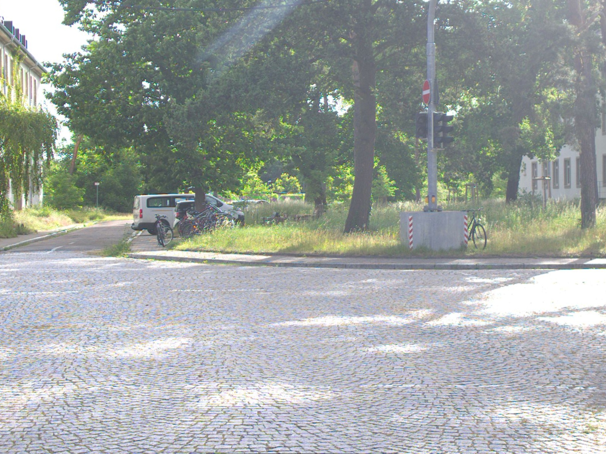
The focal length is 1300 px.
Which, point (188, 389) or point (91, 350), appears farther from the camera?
point (91, 350)

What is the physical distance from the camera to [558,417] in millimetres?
9074

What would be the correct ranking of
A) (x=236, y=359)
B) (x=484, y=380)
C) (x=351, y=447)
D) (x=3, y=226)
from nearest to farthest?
(x=351, y=447) → (x=484, y=380) → (x=236, y=359) → (x=3, y=226)

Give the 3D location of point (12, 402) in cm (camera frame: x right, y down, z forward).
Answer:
(-216, 130, 963)

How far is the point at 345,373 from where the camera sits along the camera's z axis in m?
11.1

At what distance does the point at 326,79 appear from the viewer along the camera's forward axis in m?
38.6

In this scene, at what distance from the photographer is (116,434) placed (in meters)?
8.12

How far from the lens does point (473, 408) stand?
949 centimetres

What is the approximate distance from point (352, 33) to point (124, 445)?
28.2 metres

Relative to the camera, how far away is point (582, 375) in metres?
11.2

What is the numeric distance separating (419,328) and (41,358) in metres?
4.74

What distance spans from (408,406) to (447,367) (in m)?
2.28

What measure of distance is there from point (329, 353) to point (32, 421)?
14.0 ft

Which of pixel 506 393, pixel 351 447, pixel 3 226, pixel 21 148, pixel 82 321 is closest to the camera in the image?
pixel 351 447

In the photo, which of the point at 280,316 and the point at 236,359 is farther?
the point at 280,316

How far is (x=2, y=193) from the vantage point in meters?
59.8

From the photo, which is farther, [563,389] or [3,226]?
[3,226]

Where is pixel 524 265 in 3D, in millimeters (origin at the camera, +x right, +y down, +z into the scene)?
(4807, 823, 28335)

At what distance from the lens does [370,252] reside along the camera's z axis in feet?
103

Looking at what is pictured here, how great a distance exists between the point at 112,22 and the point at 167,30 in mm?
5756

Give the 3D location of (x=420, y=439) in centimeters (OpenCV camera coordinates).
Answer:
(74, 132, 814)

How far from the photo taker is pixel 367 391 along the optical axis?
33.2 feet

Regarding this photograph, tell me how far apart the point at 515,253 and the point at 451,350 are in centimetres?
1775
